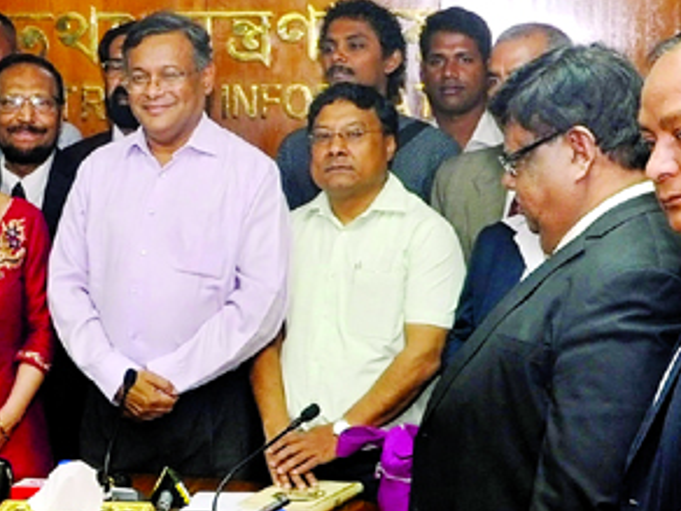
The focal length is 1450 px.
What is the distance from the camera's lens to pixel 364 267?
12.1 feet

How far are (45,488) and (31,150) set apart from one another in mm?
1701

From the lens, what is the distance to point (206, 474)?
12.1 feet

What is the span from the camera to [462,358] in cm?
240

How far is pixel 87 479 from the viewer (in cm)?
263

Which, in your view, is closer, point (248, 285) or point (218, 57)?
point (248, 285)

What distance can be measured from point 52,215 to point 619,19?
87.4 inches

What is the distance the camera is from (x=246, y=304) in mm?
3678

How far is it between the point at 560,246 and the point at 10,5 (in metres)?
3.39

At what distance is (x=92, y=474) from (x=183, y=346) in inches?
41.2

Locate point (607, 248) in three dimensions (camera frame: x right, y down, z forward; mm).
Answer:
(399, -12, 2264)

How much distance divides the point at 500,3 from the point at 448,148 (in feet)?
3.21

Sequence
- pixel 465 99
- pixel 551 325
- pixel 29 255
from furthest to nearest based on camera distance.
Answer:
pixel 465 99 → pixel 29 255 → pixel 551 325

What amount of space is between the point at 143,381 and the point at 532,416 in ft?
4.95

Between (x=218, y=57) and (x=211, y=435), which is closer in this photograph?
(x=211, y=435)

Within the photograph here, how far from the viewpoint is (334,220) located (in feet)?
12.5

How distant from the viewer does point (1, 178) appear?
418 cm

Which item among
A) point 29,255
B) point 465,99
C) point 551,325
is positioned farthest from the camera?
point 465,99

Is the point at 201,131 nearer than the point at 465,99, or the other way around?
the point at 201,131

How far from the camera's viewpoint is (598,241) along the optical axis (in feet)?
7.49

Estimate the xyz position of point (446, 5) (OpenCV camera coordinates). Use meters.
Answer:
(0.37, -0.89, 5.22)

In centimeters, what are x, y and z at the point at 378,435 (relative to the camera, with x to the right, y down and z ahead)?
(8, 40, 330)

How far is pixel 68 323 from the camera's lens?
362 cm
